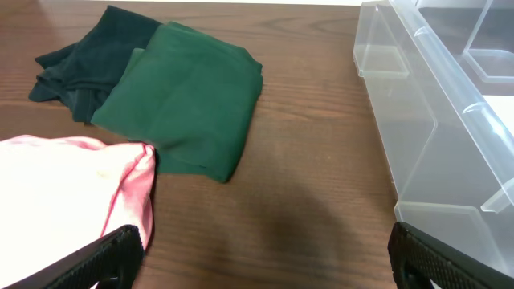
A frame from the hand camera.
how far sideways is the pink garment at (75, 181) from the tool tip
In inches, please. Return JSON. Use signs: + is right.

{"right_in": -5.6}

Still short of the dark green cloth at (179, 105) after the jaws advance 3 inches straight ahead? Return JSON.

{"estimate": true}

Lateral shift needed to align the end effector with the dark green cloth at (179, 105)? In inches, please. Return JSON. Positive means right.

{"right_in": -2.8}

